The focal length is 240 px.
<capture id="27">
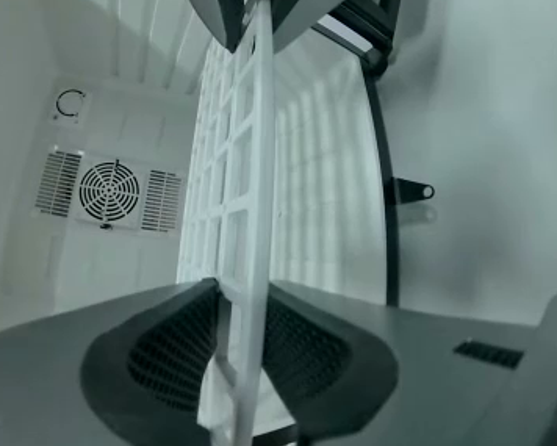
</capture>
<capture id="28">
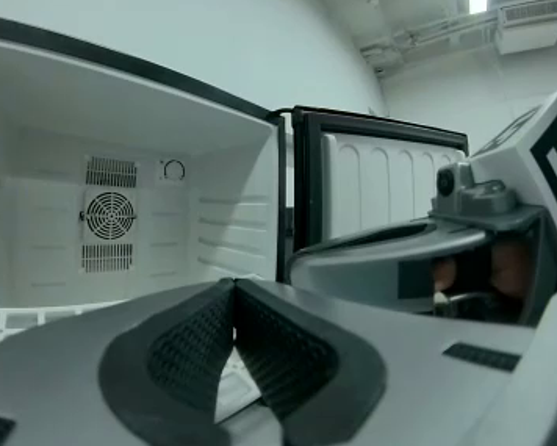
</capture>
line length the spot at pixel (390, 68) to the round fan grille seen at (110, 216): 3997 mm
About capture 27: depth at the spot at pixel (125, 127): 274 mm
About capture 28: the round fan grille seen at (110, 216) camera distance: 334 mm
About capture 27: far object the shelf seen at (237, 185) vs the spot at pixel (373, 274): The spot at pixel (373, 274)
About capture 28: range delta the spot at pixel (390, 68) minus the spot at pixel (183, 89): 2769 mm
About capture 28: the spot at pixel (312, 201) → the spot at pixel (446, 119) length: 3502 mm
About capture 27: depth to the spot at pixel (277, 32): 95 mm
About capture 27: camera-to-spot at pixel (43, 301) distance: 209 mm
